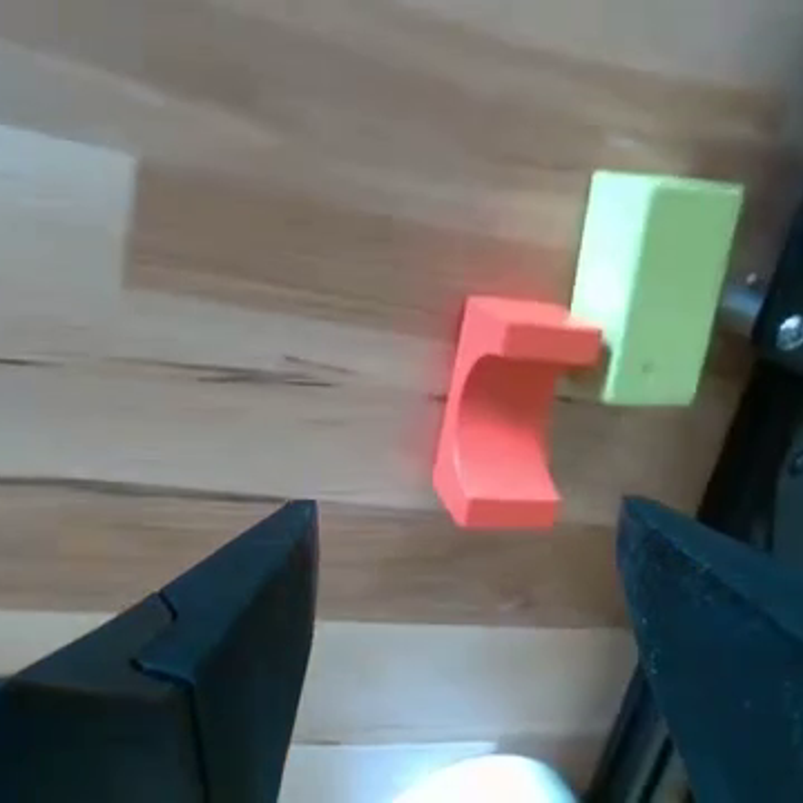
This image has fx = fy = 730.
Copying the photo's arrangement of the red arch at pixel (502, 411) and the green block at pixel (656, 291) onto a shelf, which side would the green block at pixel (656, 291) occupy, right or left?
right

If you stuck a marker halfway between the red arch at pixel (502, 411) and the green block at pixel (656, 291), which side of the marker would the red arch at pixel (502, 411) be on, left or right?
left

